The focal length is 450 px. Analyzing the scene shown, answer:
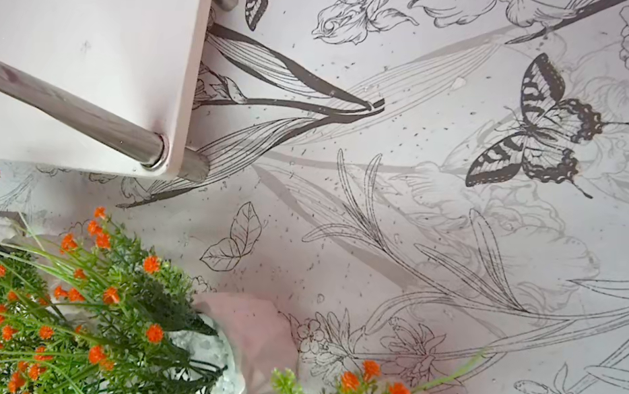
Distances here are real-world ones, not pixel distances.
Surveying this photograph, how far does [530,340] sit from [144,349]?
22.4cm

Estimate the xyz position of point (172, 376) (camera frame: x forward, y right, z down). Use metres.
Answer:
(0.245, -0.079, 0.091)

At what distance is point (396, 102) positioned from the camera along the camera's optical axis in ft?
1.147

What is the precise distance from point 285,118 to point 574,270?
21.8cm

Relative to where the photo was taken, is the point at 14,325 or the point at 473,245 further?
the point at 473,245

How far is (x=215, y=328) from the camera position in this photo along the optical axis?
29.1cm

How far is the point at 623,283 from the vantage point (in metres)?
0.288

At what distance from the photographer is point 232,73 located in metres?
0.409

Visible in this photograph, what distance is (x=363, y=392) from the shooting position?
20.2 cm

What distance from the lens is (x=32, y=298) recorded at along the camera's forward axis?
0.913 feet

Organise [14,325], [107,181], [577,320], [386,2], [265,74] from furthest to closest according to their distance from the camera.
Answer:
[107,181] → [265,74] → [386,2] → [577,320] → [14,325]

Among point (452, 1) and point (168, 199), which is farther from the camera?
point (168, 199)

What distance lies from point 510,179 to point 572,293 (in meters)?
0.069

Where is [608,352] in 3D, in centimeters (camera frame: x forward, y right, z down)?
(28.5, 15.6, 7.8)

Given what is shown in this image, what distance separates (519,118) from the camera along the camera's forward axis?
1.048 feet

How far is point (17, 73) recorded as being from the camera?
22.7 cm

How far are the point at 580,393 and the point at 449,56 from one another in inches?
8.19

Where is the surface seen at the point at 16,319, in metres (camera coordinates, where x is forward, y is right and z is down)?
(0.258, -0.184, 0.071)

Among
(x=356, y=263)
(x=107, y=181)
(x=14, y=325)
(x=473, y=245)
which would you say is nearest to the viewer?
(x=14, y=325)

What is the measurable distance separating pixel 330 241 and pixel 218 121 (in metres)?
0.148

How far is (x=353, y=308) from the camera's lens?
33.7 centimetres

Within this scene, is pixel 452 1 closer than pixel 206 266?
Yes

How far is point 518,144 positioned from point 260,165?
0.615 ft
